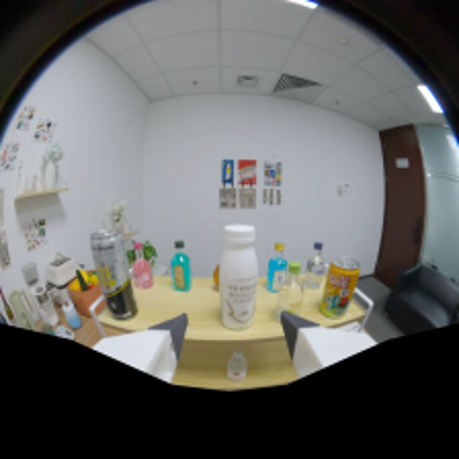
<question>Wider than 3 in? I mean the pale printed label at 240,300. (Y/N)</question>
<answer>N</answer>
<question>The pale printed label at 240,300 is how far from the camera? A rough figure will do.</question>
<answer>9 in</answer>
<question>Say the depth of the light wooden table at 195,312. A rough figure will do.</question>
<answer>11 in</answer>
